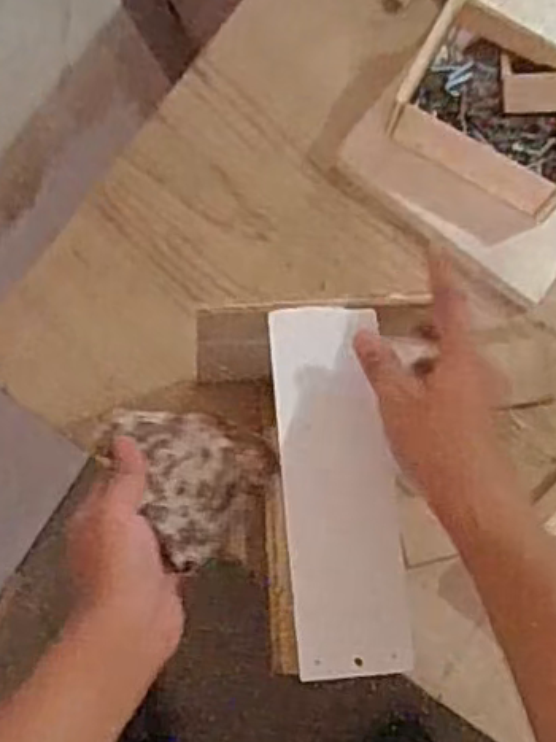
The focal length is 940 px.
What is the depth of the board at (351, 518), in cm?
55.4
